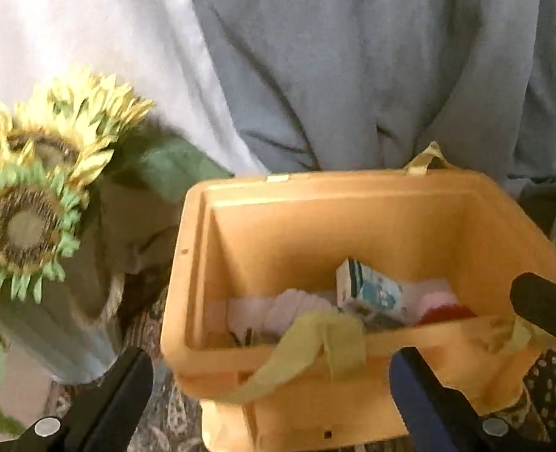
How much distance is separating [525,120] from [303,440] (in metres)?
0.45

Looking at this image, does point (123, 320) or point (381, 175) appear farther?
point (123, 320)

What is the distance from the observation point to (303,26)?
0.28 m

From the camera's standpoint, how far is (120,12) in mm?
260

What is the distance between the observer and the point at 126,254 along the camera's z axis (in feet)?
1.42

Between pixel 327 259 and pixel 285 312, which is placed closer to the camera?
pixel 285 312

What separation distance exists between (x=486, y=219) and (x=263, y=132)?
0.26 metres

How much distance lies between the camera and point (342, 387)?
22.0 centimetres

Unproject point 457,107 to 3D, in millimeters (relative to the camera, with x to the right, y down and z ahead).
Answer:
(169, -114, 312)

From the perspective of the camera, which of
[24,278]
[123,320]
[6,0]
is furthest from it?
[123,320]

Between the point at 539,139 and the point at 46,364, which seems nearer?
the point at 46,364

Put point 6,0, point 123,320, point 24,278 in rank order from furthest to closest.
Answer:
1. point 123,320
2. point 6,0
3. point 24,278

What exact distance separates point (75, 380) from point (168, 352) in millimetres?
206

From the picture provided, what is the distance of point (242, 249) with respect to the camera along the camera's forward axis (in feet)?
1.17

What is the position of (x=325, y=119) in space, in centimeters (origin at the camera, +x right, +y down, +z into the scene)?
(4.5, -10.2, 34.4)

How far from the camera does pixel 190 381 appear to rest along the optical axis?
186mm

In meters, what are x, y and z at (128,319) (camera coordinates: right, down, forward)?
(-0.166, 0.102, 0.383)

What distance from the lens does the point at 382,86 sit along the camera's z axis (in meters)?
0.34

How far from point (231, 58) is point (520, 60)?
0.29 meters

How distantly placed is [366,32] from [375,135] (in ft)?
0.35

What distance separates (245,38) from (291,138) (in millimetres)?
130

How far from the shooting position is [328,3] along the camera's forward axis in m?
0.26

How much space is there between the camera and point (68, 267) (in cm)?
23.5
